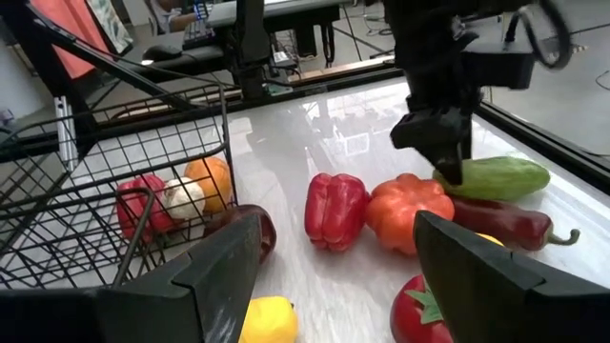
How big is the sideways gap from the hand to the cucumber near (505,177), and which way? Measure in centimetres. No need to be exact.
21 to the right
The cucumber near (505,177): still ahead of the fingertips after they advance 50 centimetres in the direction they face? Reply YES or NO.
NO
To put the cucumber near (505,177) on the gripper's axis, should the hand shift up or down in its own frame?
down
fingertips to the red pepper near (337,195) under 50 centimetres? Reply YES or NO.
YES
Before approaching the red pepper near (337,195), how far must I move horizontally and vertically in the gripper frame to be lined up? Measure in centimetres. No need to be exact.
2 to the right, then 8 down
